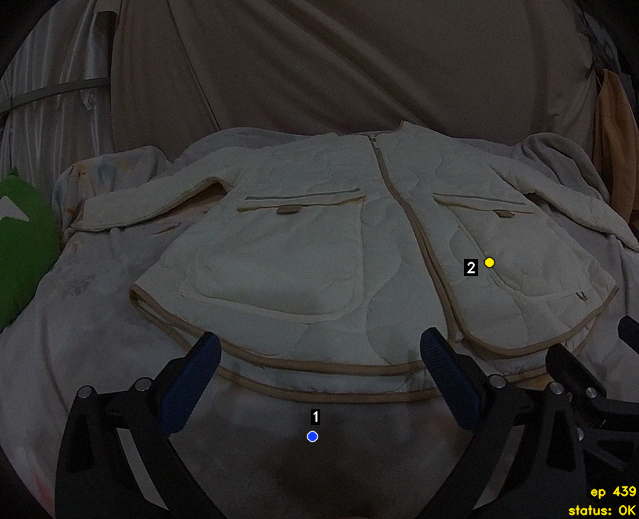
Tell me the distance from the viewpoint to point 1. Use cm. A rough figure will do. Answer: Approximately 10 cm
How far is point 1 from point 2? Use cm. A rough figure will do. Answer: Approximately 16 cm
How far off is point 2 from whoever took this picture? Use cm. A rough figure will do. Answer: Approximately 15 cm
